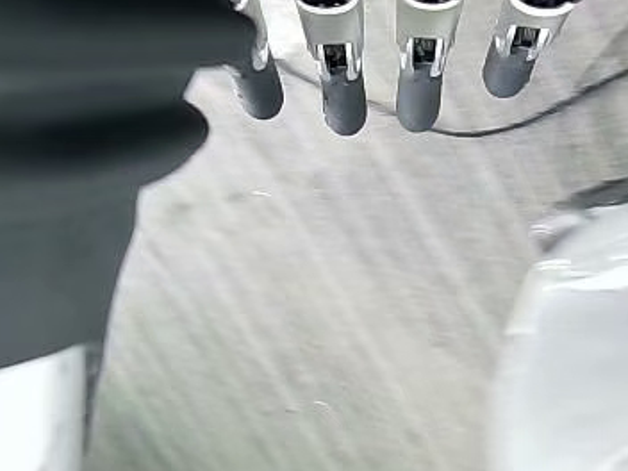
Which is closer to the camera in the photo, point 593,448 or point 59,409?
point 59,409

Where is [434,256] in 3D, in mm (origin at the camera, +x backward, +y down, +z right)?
(-672, 26, 147)

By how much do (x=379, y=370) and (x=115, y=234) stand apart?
2.372 ft

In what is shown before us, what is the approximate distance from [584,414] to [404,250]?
17.81 inches

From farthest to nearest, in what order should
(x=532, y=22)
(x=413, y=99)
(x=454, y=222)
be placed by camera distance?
(x=454, y=222), (x=413, y=99), (x=532, y=22)

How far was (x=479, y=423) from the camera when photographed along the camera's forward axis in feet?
2.353

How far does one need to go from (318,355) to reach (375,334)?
9.9cm

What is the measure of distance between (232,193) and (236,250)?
0.273 ft

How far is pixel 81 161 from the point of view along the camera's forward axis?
0.059 m

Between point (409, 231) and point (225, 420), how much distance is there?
17.76 inches

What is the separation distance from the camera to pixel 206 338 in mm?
883

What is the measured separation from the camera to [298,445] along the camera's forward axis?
0.868 m

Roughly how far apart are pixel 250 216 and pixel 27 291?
0.724 meters

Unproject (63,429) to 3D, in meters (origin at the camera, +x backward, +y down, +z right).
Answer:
(-0.076, 0.024, -0.031)

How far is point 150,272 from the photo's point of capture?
893 mm

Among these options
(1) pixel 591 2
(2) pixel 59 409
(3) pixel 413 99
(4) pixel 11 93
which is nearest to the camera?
(4) pixel 11 93

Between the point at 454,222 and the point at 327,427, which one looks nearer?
the point at 454,222

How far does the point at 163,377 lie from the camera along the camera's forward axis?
37.18 inches

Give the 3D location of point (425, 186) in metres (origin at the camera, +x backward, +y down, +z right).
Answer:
(-0.651, -0.057, 0.133)

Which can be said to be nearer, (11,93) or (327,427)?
(11,93)

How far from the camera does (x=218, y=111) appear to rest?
757mm

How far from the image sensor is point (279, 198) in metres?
0.755

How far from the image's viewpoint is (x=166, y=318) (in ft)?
2.974
